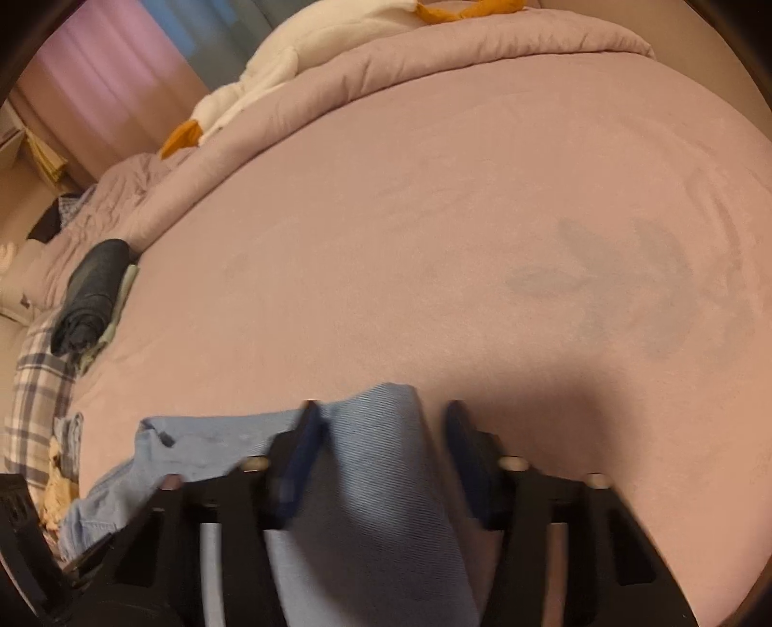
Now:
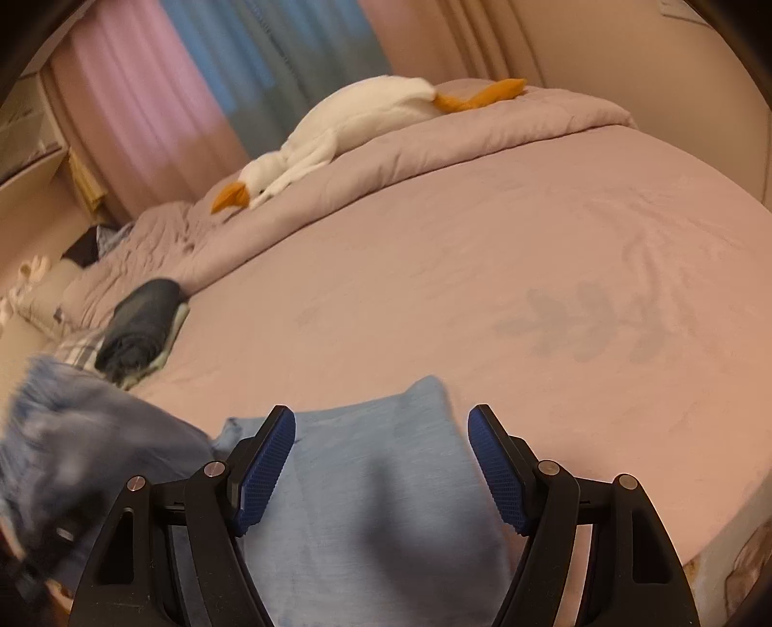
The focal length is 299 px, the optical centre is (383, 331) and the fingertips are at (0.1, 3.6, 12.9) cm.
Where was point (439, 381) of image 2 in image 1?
[398, 383]
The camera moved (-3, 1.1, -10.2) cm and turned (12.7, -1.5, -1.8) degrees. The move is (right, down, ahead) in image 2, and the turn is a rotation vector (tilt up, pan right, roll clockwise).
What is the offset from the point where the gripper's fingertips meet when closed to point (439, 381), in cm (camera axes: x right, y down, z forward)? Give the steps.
Match in image 1: (398, 383)
Lens distortion: small
Corrected for the turn = (398, 383) rotated by (-12.7, 1.5, 1.8) degrees = (404, 456)
Parallax in y = 456 - 381 = 75 px
Pixels from centre = 456 - 331 = 125 px
Depth = (focal length · move down - pixels from centre · move ahead) / parallax = (299 · 1.1 - 125 · (-10.2)) / 75 = (328.9 - (-1275)) / 75 = 1603.9 / 75 = 21.4 cm
Right of the camera = (x - centre x) · depth / focal length = (439 - 383) · 21.4 / 299 = 4.0 cm
Down from the camera = (y - centre y) · depth / focal length = (381 - 331) · 21.4 / 299 = 3.6 cm
Offset = (right, down, depth) - fingertips = (4.0, 3.6, 21.4) - (0.1, 3.6, 12.9) = (3.9, 0.0, 8.5) cm
Is that point where the fingertips would close? no
